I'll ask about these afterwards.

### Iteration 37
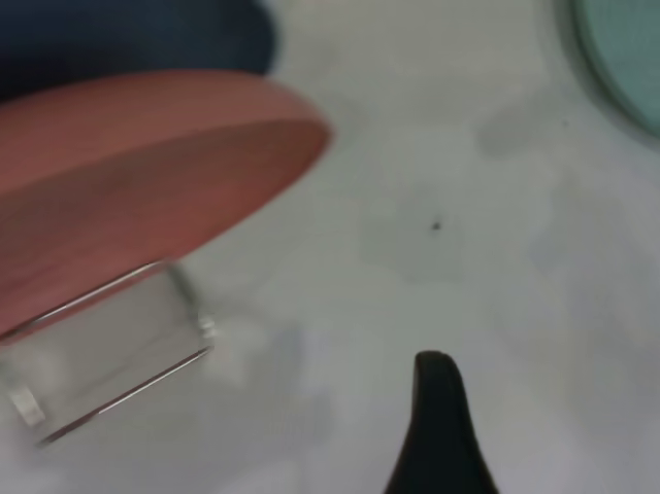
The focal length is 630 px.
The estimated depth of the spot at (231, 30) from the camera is 0.350 m.
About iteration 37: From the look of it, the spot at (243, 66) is 0.350 m from the camera.

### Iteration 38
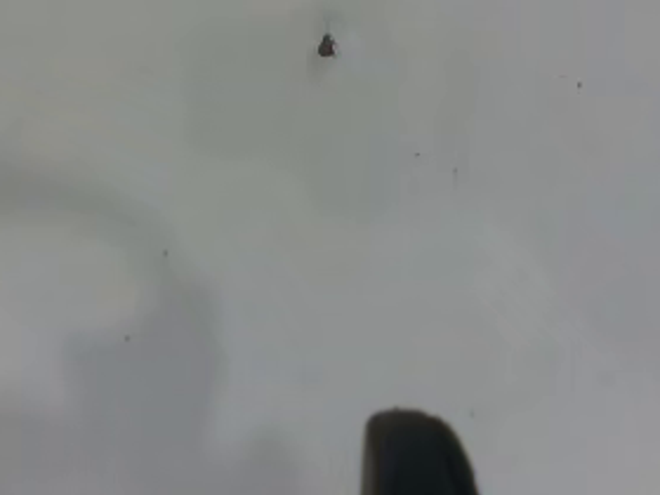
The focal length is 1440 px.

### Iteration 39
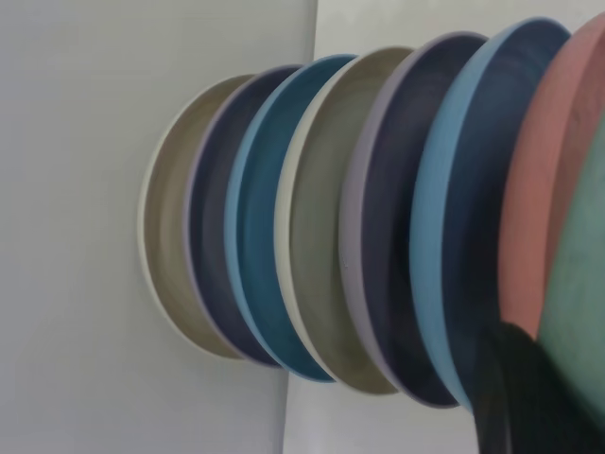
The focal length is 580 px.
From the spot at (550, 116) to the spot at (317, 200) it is 0.113 m.
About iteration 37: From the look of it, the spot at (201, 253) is 0.329 m from the camera.
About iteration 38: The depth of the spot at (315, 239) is 0.304 m.
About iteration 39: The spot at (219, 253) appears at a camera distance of 0.311 m.
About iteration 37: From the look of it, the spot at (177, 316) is 0.321 m from the camera.
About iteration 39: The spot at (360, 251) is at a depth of 0.234 m.
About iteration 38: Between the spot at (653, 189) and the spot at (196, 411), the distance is 0.120 m.
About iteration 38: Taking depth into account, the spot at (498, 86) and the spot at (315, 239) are 0.056 m apart.
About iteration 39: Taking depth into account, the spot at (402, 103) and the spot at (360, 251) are 0.066 m apart.
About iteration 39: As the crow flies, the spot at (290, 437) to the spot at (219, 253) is 0.278 m.
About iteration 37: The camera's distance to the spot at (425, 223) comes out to 0.374 m.
